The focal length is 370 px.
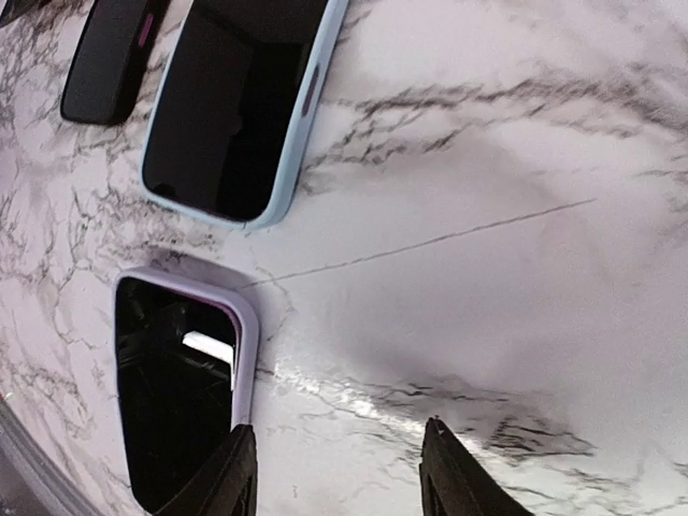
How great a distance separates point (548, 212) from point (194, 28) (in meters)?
0.156

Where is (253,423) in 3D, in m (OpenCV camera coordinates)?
(-0.035, 0.071, 0.144)

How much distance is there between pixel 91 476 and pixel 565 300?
32.2 centimetres

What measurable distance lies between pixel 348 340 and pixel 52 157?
0.235m

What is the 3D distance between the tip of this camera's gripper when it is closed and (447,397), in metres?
0.043

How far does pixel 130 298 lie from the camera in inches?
5.71

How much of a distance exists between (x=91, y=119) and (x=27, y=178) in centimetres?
12.2

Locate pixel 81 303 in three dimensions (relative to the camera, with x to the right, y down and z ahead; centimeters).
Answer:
(-15.4, 2.9, 18.8)

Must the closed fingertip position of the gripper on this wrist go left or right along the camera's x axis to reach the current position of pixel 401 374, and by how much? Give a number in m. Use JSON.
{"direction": "right", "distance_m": 0.021}

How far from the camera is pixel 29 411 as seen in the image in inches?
9.71

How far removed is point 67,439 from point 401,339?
0.922 feet

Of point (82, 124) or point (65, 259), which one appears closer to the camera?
point (82, 124)

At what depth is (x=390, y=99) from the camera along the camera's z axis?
11.7cm

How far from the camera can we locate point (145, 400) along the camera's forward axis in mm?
148

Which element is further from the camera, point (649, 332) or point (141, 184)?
point (141, 184)

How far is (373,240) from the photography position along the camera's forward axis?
12.2cm

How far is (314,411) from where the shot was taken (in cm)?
13.3

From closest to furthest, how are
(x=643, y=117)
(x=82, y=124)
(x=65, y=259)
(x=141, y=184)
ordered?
(x=643, y=117)
(x=141, y=184)
(x=82, y=124)
(x=65, y=259)

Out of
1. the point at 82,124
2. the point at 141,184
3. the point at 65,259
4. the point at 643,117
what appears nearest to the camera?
the point at 643,117

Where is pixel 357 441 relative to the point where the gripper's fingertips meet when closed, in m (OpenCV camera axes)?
(0.007, 0.018, 0.034)

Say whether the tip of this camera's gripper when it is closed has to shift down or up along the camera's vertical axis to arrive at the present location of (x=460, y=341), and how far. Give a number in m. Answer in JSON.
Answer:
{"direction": "up", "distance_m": 0.024}

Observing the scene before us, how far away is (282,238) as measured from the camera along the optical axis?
13.4cm

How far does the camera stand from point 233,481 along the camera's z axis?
78 millimetres

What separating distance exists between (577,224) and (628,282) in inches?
1.02

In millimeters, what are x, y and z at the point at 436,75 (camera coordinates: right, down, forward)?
(34, -60, 111)

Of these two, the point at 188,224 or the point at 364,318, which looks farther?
the point at 188,224

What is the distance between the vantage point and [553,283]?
102 millimetres
